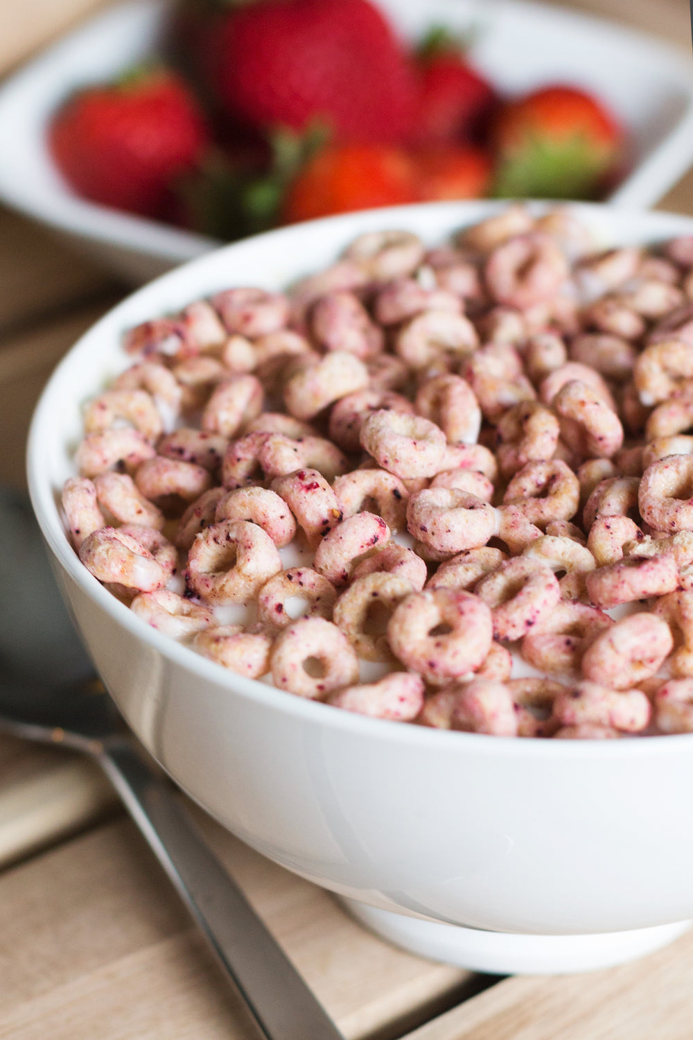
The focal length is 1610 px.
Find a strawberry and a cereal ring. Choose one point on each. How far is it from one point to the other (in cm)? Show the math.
Strawberry: pixel (129, 139), depth ≈ 35.8 cm
Cereal ring: pixel (445, 644), depth ≈ 19.3 cm
Difference in the image plane ≈ 11.6 cm
Depth difference = 35.8 − 19.3 = 16.5 cm
Straight-line distance = √(difference in the image plane² + depth difference²) = √(11.6² + 16.5²) = 20.2 cm
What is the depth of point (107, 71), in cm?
38.9
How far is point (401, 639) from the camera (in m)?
0.195
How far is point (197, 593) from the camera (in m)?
0.210
